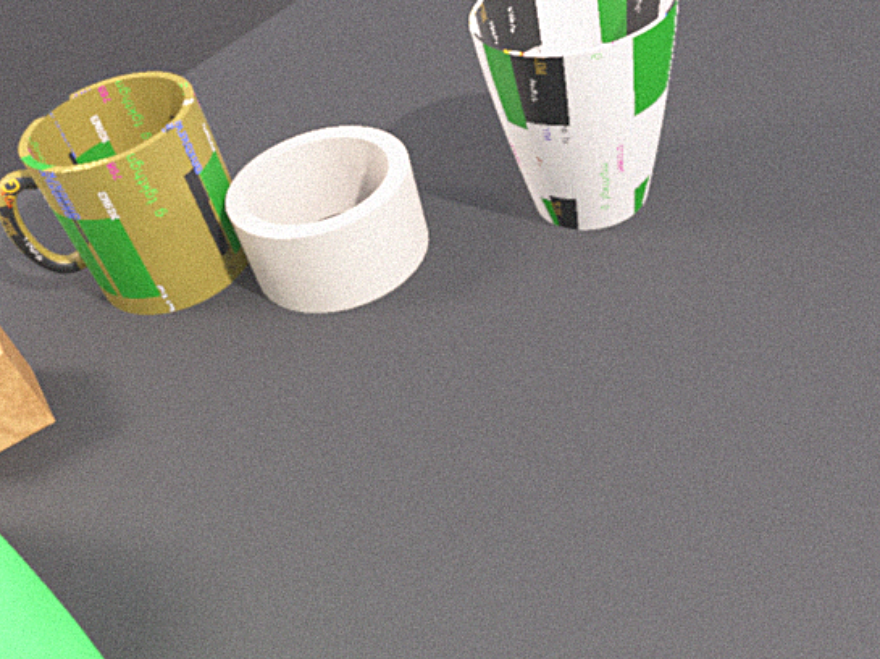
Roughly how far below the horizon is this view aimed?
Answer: 42°
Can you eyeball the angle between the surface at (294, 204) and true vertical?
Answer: 0°
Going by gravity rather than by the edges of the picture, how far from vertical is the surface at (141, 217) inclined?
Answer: 0°
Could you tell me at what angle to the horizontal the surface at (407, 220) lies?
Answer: 90°
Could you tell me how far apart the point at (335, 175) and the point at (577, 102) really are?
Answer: 15.9 cm
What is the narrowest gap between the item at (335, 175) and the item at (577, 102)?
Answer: 5.0 cm
